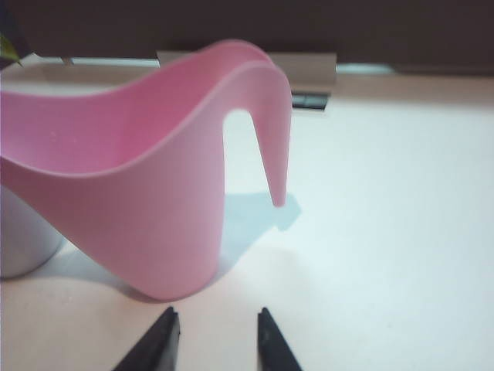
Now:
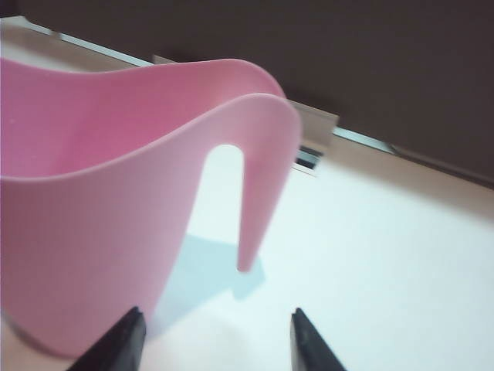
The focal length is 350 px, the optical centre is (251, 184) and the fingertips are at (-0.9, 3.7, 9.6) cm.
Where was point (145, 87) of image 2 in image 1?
[163, 87]
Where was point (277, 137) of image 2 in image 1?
[272, 94]
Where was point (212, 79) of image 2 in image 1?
[212, 64]
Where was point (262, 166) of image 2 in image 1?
[266, 119]
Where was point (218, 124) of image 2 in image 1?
[224, 97]
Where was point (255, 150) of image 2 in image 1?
[258, 109]
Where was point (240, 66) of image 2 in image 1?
[230, 48]
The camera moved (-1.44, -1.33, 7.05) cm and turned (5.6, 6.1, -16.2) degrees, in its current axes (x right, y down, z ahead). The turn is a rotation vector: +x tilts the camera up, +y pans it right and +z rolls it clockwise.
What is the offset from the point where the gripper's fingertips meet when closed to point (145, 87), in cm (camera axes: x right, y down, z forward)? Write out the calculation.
Match in image 1: (163, 87)
Lens distortion: small
With the camera's turn undone = (163, 87) rotated by (-5.6, -6.1, 16.2) degrees = (152, 95)
Disparity in y = 95 - 87 = 8 px, too small to triangulate
Depth ≈ 24.0 cm
Right of the camera = (x - centre x) * depth / focal length = (145 - 251) * 24.0 / 350 = -7.3 cm
Down from the camera = (y - centre y) * depth / focal length = (87 - 184) * 24.0 / 350 = -6.7 cm
Offset = (right, down, depth) - fingertips = (-7.3, -6.7, 24.0) - (-0.9, 3.7, 9.6) = (-6.4, -10.4, 14.4) cm
Would closing now pinch that exact spot? no
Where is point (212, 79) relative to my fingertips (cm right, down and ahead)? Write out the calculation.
Match in image 1: (212, 64)
Lens distortion: small
With the camera's turn undone = (212, 64) rotated by (-5.6, -6.1, 16.2) degrees = (206, 88)
Disparity in y = 88 - 79 = 9 px, too small to triangulate
Depth ≈ 22.5 cm
Right of the camera = (x - centre x) * depth / focal length = (212 - 251) * 22.5 / 350 = -2.5 cm
Down from the camera = (y - centre y) * depth / focal length = (79 - 184) * 22.5 / 350 = -6.8 cm
Offset = (right, down, depth) - fingertips = (-2.5, -6.8, 22.5) - (-0.9, 3.7, 9.6) = (-1.6, -10.5, 12.9) cm
Would closing now pinch that exact spot? no
